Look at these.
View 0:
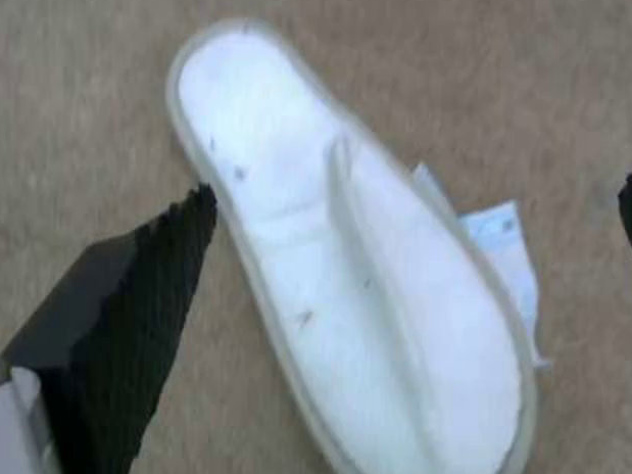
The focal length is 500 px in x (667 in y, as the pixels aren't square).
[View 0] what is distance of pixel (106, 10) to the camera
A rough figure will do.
Roughly 359 millimeters.
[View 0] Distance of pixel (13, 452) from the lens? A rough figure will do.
About 68 millimeters from the camera.
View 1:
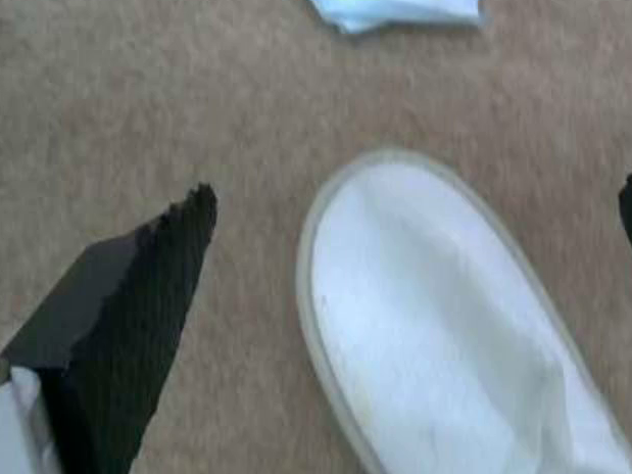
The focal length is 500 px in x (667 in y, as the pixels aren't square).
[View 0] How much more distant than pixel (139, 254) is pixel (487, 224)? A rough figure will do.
By about 203 millimeters.
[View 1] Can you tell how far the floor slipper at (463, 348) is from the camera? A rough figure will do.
Roughly 223 millimeters.
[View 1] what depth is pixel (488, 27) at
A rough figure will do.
It's about 325 millimeters away.
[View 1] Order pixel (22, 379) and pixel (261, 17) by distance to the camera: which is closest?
pixel (22, 379)
